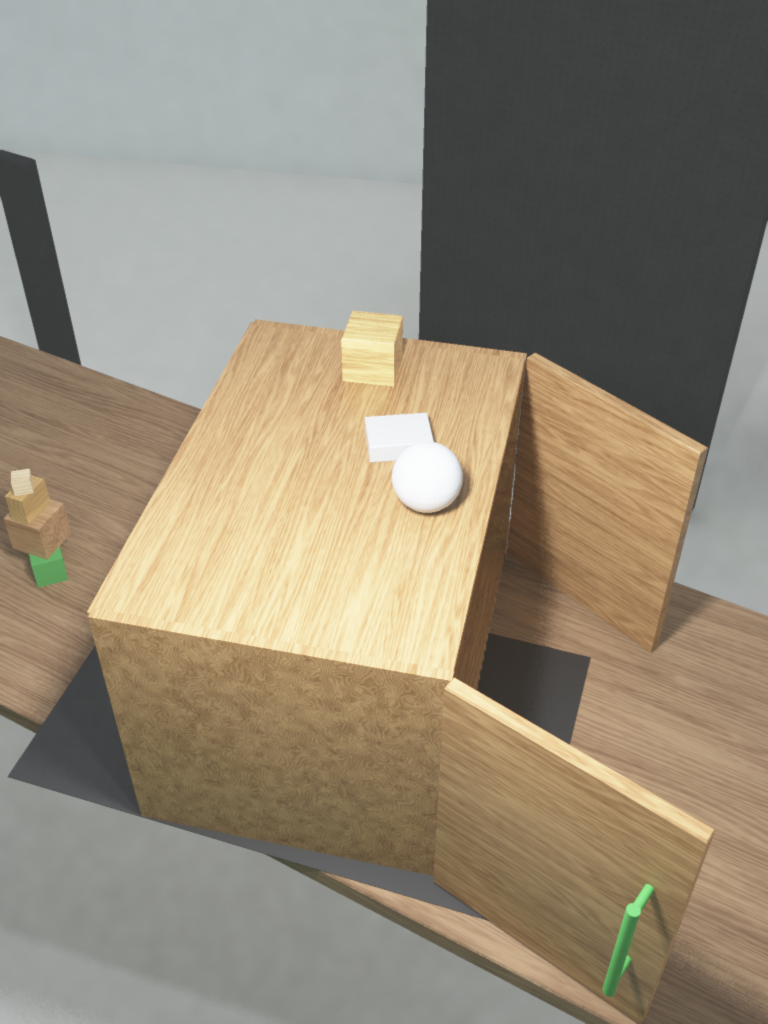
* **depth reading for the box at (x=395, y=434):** 1.12 m
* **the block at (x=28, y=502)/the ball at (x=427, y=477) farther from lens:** The block
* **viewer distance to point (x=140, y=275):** 3.60 m
